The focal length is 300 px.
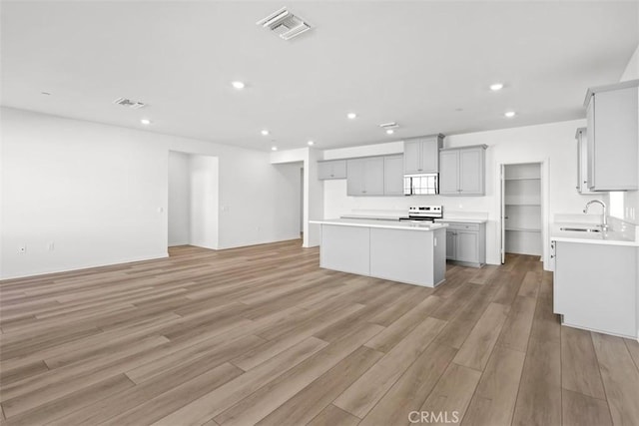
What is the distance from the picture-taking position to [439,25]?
8.00 ft

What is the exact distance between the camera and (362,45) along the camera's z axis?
2.76 metres

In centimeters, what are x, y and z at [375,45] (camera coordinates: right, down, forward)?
(52, -155, 276)

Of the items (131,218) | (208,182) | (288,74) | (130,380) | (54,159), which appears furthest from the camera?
(208,182)

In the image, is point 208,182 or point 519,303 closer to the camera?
point 519,303

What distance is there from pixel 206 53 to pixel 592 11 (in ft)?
10.6

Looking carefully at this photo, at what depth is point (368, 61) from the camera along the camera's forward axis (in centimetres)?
308

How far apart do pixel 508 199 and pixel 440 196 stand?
1753mm

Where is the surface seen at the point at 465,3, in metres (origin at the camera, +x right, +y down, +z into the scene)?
(1.06, -1.52, 2.16)

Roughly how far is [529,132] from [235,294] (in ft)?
19.4

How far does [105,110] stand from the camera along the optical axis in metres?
4.78

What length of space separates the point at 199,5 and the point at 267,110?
2.53m

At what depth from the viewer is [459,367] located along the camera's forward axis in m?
2.21

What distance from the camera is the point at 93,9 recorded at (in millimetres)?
2246

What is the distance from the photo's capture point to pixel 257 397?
1868mm

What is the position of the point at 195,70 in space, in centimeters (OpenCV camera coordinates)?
(-137, -158, 330)

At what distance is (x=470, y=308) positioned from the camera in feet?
11.3

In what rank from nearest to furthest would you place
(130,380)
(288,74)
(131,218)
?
(130,380)
(288,74)
(131,218)

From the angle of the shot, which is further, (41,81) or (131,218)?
(131,218)

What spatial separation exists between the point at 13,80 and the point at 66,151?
1.92 metres

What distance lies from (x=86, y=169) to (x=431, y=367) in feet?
20.9

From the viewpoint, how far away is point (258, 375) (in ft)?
6.91
